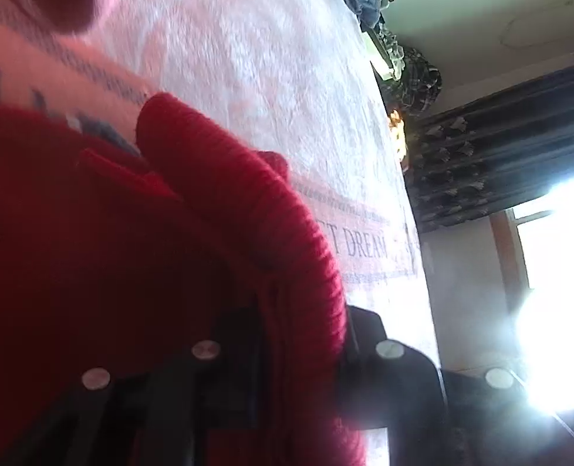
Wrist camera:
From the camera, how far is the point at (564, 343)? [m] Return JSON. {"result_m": 1.91}
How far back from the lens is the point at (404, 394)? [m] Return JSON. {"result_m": 0.06}
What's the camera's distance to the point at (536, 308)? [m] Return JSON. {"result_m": 2.08}
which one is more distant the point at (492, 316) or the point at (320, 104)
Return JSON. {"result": "point at (492, 316)"}
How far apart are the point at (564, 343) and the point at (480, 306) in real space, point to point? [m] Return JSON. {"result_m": 0.74}
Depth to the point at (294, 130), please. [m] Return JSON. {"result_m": 0.43}
